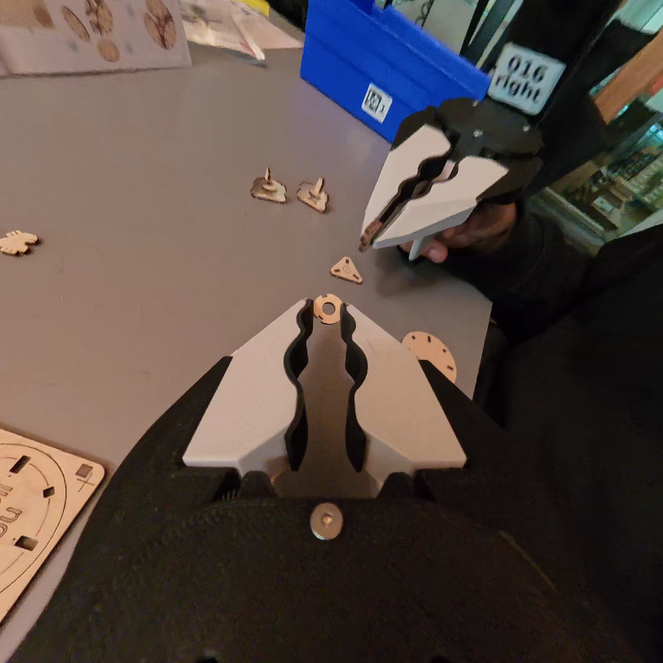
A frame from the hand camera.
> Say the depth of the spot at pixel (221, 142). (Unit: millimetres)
I'd say 273 mm.
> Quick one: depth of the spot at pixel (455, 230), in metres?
About 0.221 m.
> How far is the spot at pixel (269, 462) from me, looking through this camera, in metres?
Close to 0.066 m.
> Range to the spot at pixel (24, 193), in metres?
About 0.171 m.
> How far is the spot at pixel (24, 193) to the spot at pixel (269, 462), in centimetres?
Roughly 23.5 cm in a straight line.
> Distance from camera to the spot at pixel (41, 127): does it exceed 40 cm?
Nope.
